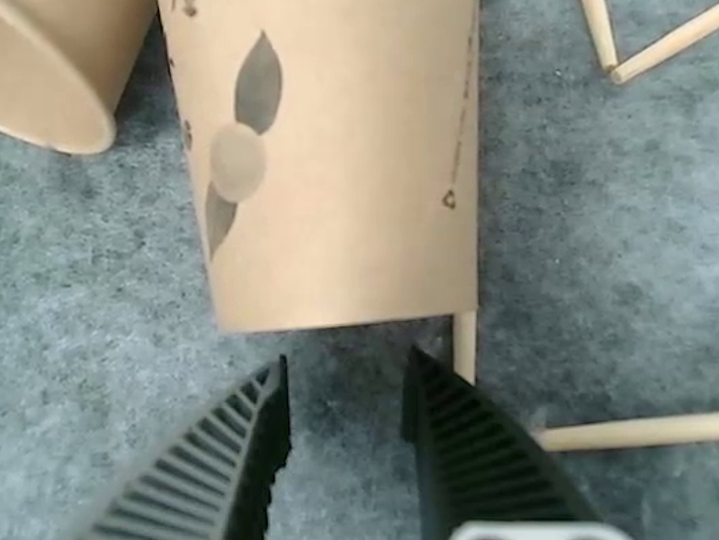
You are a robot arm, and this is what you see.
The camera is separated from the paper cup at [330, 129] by 0.090 m.
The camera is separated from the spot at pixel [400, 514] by 0.129 m.
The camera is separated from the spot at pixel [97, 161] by 0.146 m.
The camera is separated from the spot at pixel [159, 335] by 0.137 m.
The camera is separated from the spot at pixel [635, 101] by 0.131 m.
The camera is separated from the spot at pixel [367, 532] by 0.128 m.
